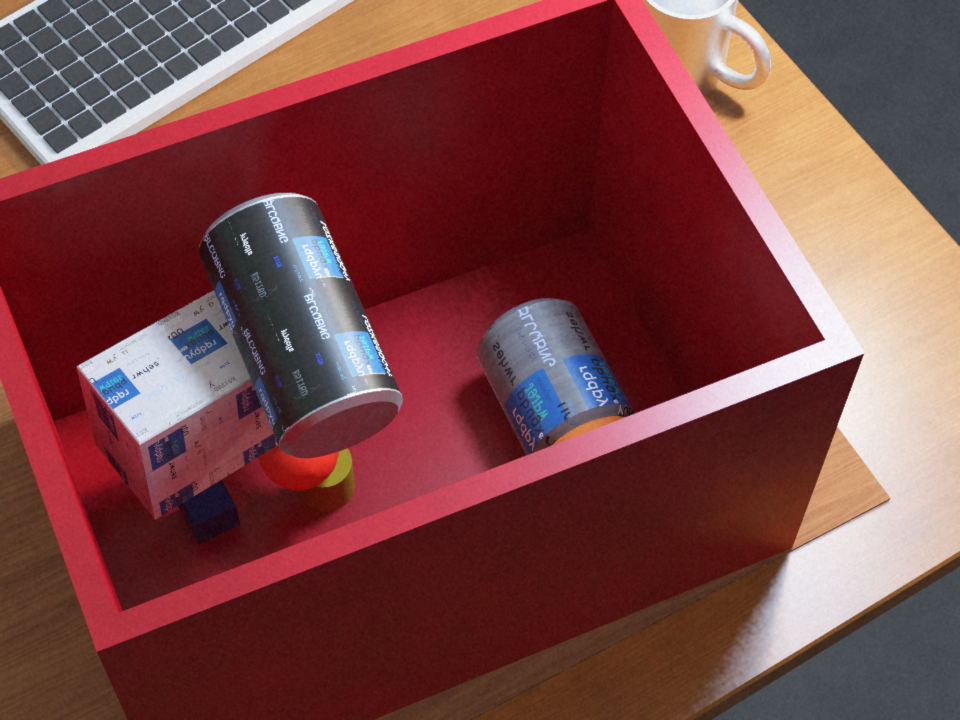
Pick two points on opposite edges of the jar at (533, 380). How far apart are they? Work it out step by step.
True span ≈ 6.4 cm
Edges: (498, 399), (598, 348)
Span in pixels = √((598 − 498)² + (399 − 348)²) = 112 px
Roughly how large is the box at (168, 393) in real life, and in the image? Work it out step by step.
True span ≈ 9.1 cm
Edges: (136, 334), (217, 480)
Span in pixels = √((217 − 136)² + (480 − 334)²) = 167 px
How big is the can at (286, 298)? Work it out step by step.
True span ≈ 13.3 cm
Edges: (244, 203), (351, 445)
Span in pixels = √((351 − 244)² + (445 − 203)²) = 265 px
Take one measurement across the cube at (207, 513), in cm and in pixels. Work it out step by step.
True span ≈ 2.8 cm
Edges: (188, 524), (232, 501)
Span in pixels = √((232 − 188)² + (524 − 501)²) = 50 px
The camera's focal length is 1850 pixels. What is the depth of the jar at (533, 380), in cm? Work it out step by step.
Depth = focal length × true span ÷ span in pixels = 1850 × 6.4 ÷ 112 = 105.7 cm
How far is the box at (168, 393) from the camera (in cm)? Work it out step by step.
Depth = focal length × true span ÷ span in pixels = 1850 × 9.1 ÷ 167 = 100.8 cm
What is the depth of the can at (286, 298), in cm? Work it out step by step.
Depth = focal length × true span ÷ span in pixels = 1850 × 13.3 ÷ 265 = 92.8 cm
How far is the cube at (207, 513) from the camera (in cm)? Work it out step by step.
Depth = focal length × true span ÷ span in pixels = 1850 × 2.8 ÷ 50 = 103.6 cm
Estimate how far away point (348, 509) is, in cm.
107.3
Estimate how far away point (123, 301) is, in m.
1.030
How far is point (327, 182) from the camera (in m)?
1.018
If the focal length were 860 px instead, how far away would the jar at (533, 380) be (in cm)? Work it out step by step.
Depth = focal length × true span ÷ span in pixels = 860 × 6.4 ÷ 112 = 49.1 cm
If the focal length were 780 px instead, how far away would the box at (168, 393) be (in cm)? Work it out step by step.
Depth = focal length × true span ÷ span in pixels = 780 × 9.1 ÷ 167 = 42.5 cm
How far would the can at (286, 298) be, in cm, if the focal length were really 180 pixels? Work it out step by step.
Depth = focal length × true span ÷ span in pixels = 180 × 13.3 ÷ 265 = 9.0 cm
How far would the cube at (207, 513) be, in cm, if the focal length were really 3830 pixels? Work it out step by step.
Depth = focal length × true span ÷ span in pixels = 3830 × 2.8 ÷ 50 = 214.5 cm
